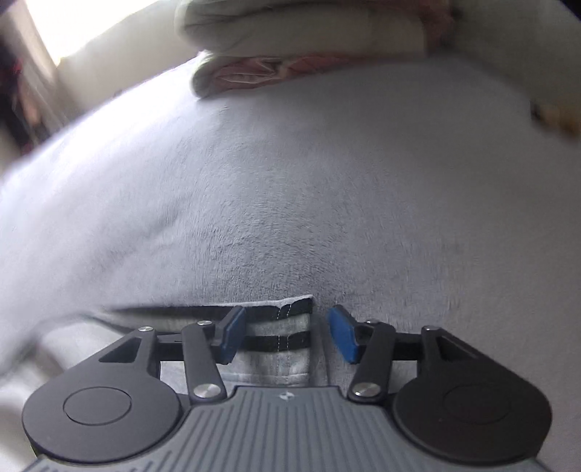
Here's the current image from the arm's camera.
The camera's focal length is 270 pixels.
Input: Can you tell how far pixel (129,314) is from the camera? Measure in centimeters. Answer in JSON.
Output: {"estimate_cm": 18.7}
Input: Along the viewing direction, how far away is pixel (354,80)? Measure in centimeters. Answer in JSON.
Output: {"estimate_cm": 37.4}
Input: Pixel (222,33) is it farther from camera than pixel (201,72)? Answer in JSON.
Output: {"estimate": false}
Input: What's the depth to pixel (456,246)? Measure in centimeters. Answer in JSON.
Output: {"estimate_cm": 16.5}
Input: Tell me the distance from the camera to pixel (342,206). Measure in centimeters. Answer in JSON.
Output: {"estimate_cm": 21.0}
Input: Could you estimate how far pixel (129,317) is from the camera? Measure in centimeters. Answer in JSON.
Output: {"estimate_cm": 18.6}
